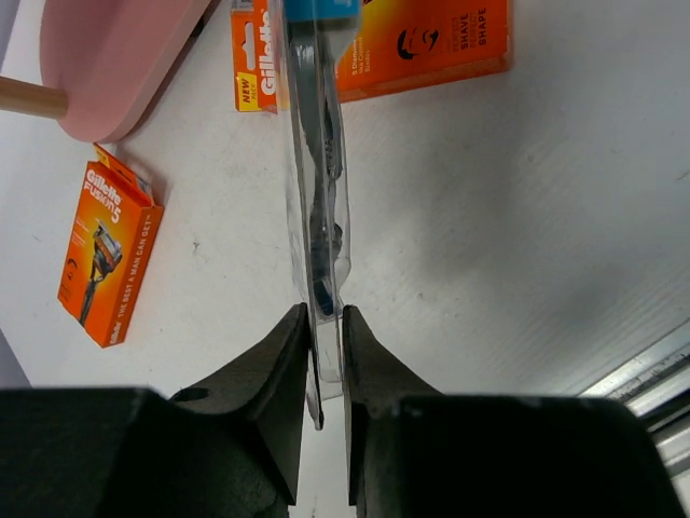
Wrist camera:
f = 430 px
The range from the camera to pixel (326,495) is 35.3 centimeters.
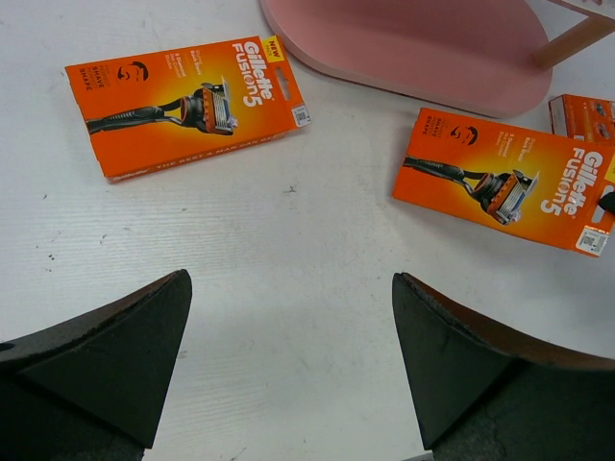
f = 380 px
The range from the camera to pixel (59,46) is 33.4 centimeters.
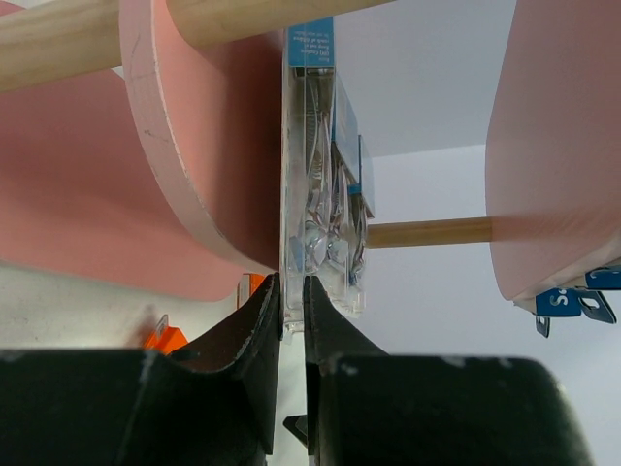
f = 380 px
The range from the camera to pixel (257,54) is 21.3 centimeters.
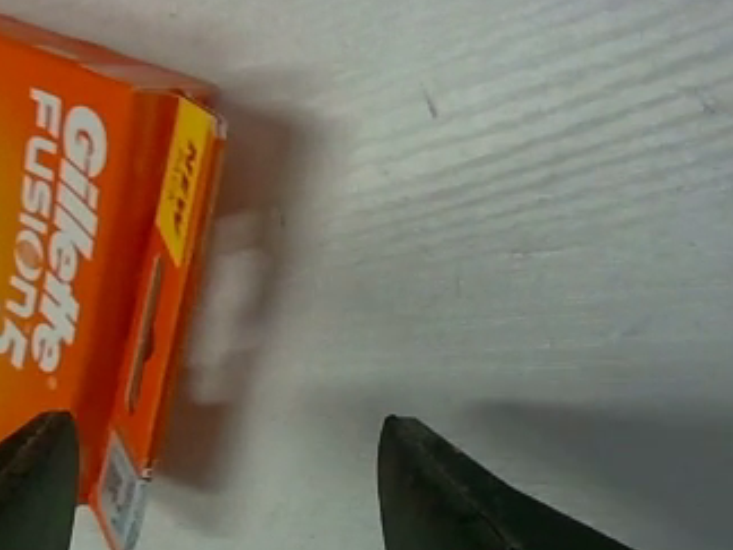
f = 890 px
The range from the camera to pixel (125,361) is 18.3 centimeters.
